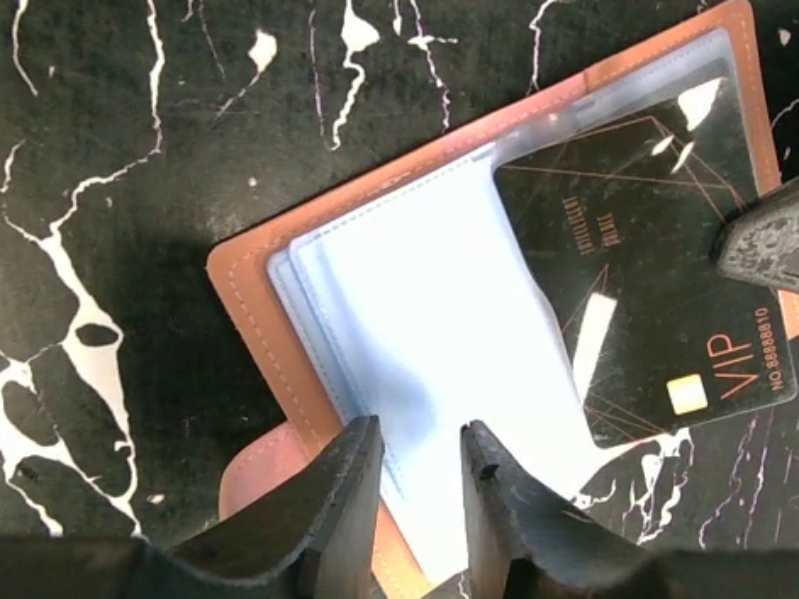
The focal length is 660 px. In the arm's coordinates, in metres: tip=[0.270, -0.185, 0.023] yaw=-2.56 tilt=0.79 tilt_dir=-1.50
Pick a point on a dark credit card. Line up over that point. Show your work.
Dark credit card: at (618, 211)
Where the gripper would land: (403, 424)
Offset right in the image ≈ 0.051 m
Offset up in the image ≈ 0.050 m
Image right, in the arm's axes = (cos(yaw), sin(yaw)) = (cos(-2.56), sin(-2.56)) = (-0.836, -0.549)
Image up, in the arm's axes = (-sin(yaw), cos(yaw)) = (0.549, -0.836)
Move = offset right * image right + offset up * image up = 0.051 * (-0.836, -0.549) + 0.050 * (0.549, -0.836) = (-0.015, -0.070) m
Target = tip + move = (0.270, -0.185) + (-0.015, -0.070) = (0.255, -0.255) m
Length of the move = sqrt((-0.015)^2 + (-0.070)^2) = 0.072 m
Lined up already (within 0.02 m)? 0.072 >= 0.02, so no
